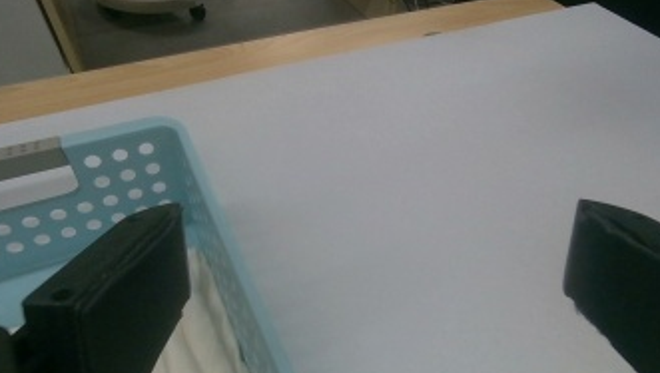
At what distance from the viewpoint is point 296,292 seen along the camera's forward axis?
273 millimetres

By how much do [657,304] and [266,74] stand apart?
1.342ft

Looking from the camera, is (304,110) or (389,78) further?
(389,78)

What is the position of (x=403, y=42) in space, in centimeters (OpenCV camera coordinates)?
(8.5, -16.5, 50.2)

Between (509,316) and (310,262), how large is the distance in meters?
0.131

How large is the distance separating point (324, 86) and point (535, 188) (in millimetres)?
215

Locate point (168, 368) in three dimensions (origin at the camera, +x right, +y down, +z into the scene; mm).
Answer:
(-82, 93, 218)

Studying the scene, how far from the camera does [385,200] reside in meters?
0.332

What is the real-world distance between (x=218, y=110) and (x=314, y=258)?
0.181 metres

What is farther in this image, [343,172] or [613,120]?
[613,120]

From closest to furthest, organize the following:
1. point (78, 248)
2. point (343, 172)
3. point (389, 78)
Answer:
point (78, 248) → point (343, 172) → point (389, 78)

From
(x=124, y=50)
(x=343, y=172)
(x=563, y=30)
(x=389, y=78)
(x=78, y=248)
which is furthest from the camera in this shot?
(x=124, y=50)

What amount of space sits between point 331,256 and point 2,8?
4.274 ft

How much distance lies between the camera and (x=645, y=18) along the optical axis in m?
0.946

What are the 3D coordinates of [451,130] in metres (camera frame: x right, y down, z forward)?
(0.111, -0.051, 0.396)

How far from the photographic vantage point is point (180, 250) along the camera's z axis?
87 mm

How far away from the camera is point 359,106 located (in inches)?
16.21

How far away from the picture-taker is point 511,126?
15.91 inches

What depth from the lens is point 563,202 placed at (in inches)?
13.41

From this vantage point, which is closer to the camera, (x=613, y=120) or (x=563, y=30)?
(x=613, y=120)

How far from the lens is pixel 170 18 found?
5.703ft

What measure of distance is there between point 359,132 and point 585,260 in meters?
0.308

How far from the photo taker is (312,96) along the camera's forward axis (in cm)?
41.9
